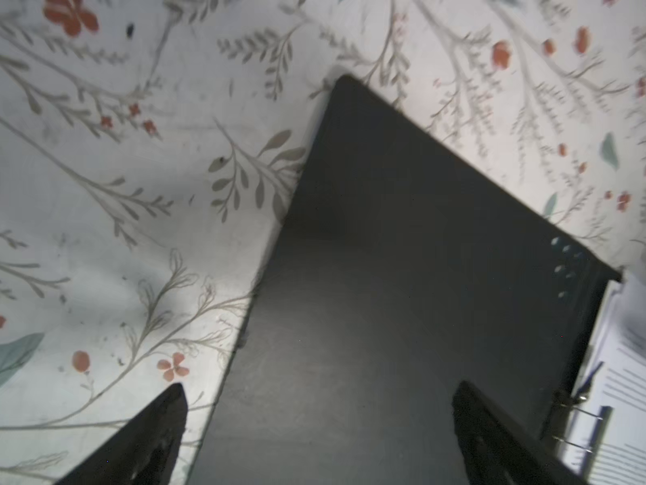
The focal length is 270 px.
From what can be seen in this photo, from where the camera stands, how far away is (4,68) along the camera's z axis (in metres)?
0.086

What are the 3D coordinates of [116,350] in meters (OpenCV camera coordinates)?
(-0.083, 0.041, 0.108)

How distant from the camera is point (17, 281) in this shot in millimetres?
94

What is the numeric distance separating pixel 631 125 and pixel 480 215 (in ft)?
0.539

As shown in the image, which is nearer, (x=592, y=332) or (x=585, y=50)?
(x=585, y=50)

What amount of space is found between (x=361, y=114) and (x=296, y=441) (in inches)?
6.28

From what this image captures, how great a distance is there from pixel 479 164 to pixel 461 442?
0.137 metres

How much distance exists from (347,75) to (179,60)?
0.233 ft

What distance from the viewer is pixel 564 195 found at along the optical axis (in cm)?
19.7

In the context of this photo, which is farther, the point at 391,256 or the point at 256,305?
the point at 391,256

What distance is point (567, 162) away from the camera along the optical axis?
19.3 centimetres

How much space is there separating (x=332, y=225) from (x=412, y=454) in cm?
15.1

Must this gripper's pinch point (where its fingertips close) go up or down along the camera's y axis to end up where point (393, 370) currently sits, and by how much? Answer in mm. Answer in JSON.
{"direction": "down", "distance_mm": 19}

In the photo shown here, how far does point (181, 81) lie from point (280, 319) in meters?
0.102

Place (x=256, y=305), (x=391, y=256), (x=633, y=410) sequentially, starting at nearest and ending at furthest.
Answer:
(x=256, y=305)
(x=391, y=256)
(x=633, y=410)

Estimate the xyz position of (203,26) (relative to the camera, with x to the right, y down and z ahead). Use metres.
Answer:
(-0.046, -0.078, 0.104)

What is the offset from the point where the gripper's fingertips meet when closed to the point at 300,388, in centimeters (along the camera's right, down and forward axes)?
(-1.0, 1.9, 4.6)

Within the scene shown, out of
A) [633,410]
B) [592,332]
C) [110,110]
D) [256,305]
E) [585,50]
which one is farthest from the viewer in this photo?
[633,410]

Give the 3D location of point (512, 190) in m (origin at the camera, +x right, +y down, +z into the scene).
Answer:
(0.122, -0.032, 0.177)

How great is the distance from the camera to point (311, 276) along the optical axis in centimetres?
13.4

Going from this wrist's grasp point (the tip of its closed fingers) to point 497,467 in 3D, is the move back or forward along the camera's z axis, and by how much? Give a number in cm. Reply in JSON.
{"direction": "back", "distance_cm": 1.9}

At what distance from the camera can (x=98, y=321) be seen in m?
0.105

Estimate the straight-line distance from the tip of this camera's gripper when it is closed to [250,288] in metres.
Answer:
0.054

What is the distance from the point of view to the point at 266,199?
12.2 cm

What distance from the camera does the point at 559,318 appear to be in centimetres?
21.2

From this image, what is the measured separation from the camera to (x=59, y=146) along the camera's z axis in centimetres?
9.4

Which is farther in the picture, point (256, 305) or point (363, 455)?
point (363, 455)
